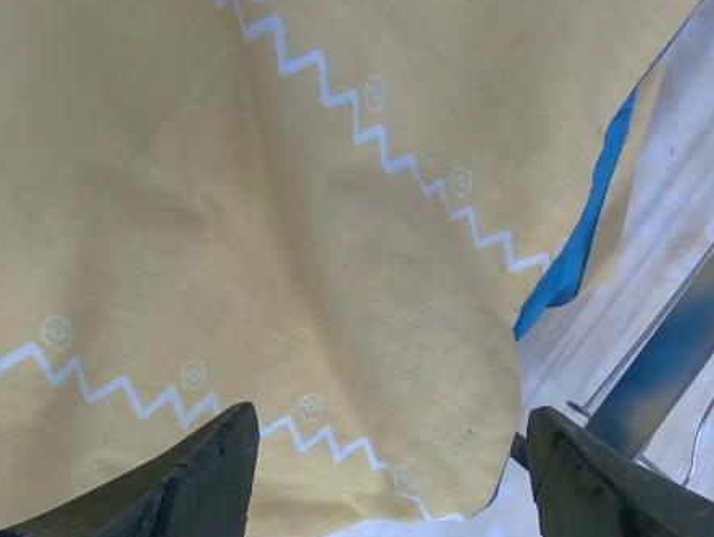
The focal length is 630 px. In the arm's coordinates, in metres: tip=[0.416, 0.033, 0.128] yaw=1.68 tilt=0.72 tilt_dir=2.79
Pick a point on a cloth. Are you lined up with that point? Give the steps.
Cloth: pixel (175, 186)
Spot straight below the gripper: (299, 332)
Offset right in the image ≈ -0.041 m
Offset up in the image ≈ 0.055 m
Image right, in the arm's axes = (cos(yaw), sin(yaw)) = (cos(1.68), sin(1.68)) = (-0.109, 0.994)
Image up, in the arm's axes = (-sin(yaw), cos(yaw)) = (-0.994, -0.109)
Move = offset right * image right + offset up * image up = -0.041 * (-0.109, 0.994) + 0.055 * (-0.994, -0.109) = (-0.050, -0.047) m
New position = tip + move = (0.416, 0.033) + (-0.050, -0.047) = (0.366, -0.014) m
Distance to move = sqrt((-0.050)^2 + (-0.047)^2) = 0.069 m
Lined up (within 0.02 m)? 0.069 >= 0.02, so no
